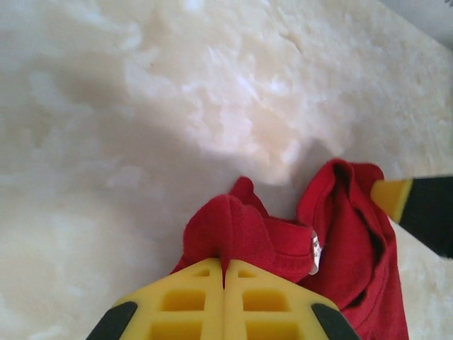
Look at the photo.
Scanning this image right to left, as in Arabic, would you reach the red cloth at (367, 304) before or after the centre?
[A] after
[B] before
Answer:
B
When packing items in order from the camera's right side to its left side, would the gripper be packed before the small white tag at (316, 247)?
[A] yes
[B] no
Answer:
B
